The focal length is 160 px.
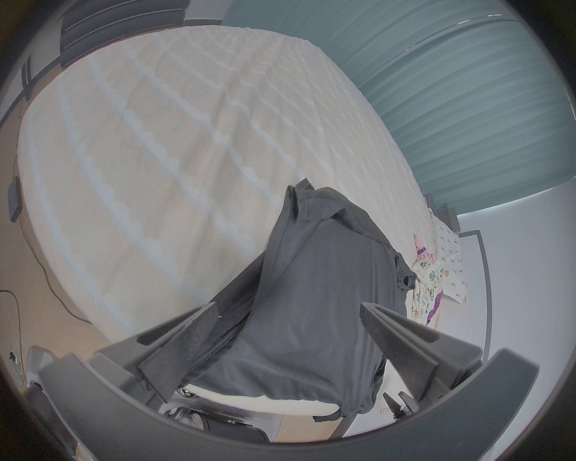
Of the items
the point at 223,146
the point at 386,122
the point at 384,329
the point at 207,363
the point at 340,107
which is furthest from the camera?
the point at 386,122

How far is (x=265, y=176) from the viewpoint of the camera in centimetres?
21.8

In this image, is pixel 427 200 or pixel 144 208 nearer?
pixel 144 208

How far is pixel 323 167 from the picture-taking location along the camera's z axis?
0.980 feet

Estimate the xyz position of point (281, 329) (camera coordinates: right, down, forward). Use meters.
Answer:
(-0.007, 0.129, 0.182)

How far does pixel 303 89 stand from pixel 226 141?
13.21 inches

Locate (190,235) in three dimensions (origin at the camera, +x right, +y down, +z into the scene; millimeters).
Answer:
(-103, 5, 150)

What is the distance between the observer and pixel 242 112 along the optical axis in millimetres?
212

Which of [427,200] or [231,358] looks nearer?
[231,358]

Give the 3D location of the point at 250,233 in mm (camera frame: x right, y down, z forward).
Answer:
(-45, 4, 191)

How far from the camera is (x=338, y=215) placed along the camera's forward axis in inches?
10.35

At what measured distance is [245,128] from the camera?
0.210 metres

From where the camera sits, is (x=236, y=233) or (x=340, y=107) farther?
(x=340, y=107)

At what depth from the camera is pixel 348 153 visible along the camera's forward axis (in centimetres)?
37.9

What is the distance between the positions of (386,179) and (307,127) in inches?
15.77

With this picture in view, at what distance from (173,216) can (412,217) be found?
0.910 metres

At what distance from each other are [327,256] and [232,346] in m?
0.191

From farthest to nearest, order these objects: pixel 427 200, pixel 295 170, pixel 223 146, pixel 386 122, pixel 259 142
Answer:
pixel 427 200
pixel 386 122
pixel 295 170
pixel 259 142
pixel 223 146

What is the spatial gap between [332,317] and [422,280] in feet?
1.689

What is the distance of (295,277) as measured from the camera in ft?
0.698

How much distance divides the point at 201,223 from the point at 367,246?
1.088 feet

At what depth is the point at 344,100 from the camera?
19.83 inches

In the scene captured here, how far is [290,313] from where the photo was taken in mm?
195
